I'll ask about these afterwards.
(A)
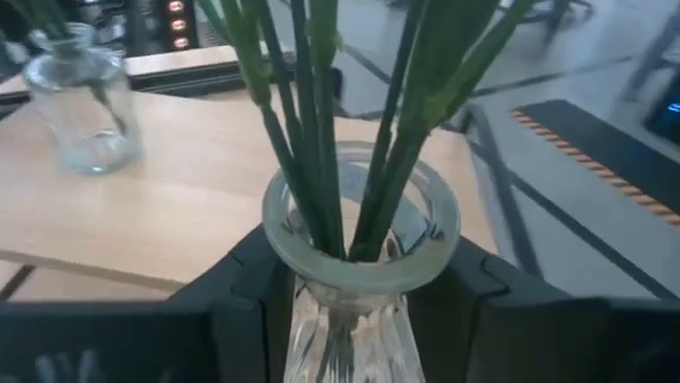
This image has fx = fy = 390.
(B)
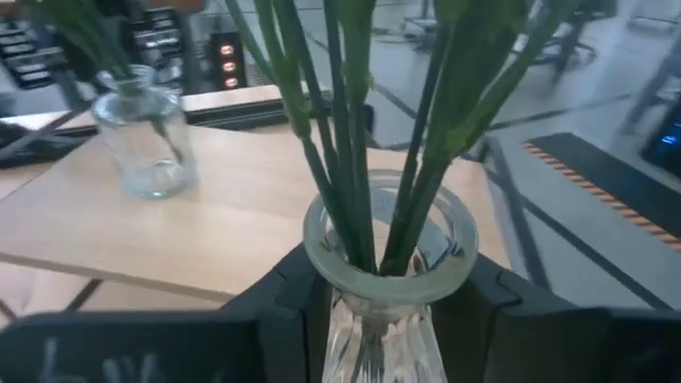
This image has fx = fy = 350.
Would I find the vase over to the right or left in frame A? left
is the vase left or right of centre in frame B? left
